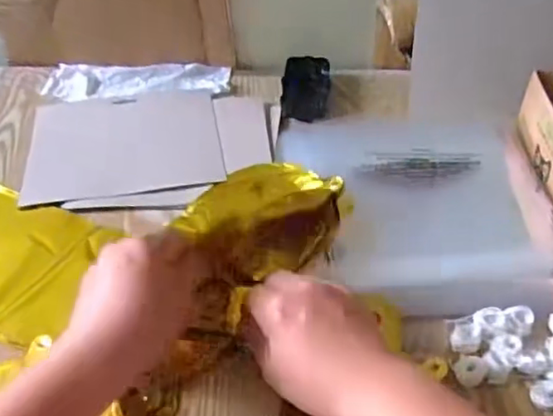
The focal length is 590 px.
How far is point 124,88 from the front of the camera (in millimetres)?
693

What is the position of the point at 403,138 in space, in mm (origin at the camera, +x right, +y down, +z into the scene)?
(130, -72, 611)

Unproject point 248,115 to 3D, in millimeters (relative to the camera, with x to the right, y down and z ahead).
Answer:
(-31, -101, 650)

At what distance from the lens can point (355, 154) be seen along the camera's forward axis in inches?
23.30

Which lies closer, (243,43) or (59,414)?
(59,414)

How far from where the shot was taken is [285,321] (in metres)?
0.358

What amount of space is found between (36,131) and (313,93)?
0.997 feet

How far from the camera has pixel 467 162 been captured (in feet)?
1.865

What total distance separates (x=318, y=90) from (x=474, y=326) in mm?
324

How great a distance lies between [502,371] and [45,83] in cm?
56.8

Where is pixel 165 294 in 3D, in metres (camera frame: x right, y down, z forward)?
(-0.076, 0.059, 0.407)

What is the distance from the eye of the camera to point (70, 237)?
0.516m

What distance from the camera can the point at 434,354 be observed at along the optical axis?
43.9cm

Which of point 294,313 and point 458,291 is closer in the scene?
point 294,313

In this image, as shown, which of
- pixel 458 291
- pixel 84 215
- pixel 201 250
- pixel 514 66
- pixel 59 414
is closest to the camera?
pixel 59 414

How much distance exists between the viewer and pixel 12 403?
289 mm

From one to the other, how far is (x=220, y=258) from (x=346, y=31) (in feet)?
1.351

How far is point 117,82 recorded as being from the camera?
698mm

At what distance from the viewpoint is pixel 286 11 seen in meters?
0.712

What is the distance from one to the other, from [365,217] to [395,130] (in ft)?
0.458

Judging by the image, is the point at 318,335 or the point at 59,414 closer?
the point at 59,414

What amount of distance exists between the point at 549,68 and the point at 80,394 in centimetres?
55.3

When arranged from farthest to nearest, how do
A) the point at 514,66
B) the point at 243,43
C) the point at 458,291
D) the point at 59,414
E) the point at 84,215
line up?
1. the point at 243,43
2. the point at 514,66
3. the point at 84,215
4. the point at 458,291
5. the point at 59,414
